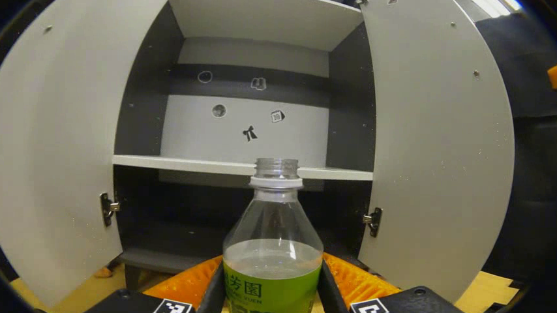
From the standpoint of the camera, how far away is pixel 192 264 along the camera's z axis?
0.30 m

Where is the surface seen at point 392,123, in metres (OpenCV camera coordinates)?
(0.189, -0.063, 0.309)

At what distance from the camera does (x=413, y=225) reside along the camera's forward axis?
0.24 meters

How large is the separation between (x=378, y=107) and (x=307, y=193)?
341 mm

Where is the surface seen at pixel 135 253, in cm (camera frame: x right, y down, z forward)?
(-26.0, 19.7, 27.8)

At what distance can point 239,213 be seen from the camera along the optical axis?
559 millimetres

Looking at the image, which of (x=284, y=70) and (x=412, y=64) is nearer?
(x=412, y=64)

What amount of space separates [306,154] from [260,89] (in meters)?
0.25

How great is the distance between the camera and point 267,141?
58.4cm

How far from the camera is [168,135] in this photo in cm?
53.0

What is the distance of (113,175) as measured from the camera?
256 mm

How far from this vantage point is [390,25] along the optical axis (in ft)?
0.91

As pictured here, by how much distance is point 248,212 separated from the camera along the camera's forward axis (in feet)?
0.38

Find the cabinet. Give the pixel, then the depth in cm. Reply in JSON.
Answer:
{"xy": [248, 166], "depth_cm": 30.2}

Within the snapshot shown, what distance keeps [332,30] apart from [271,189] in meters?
0.57

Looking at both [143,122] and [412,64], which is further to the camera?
[143,122]

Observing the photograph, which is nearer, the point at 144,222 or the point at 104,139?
the point at 104,139

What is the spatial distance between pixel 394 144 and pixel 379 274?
0.25 m

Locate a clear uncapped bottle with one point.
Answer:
(272,310)
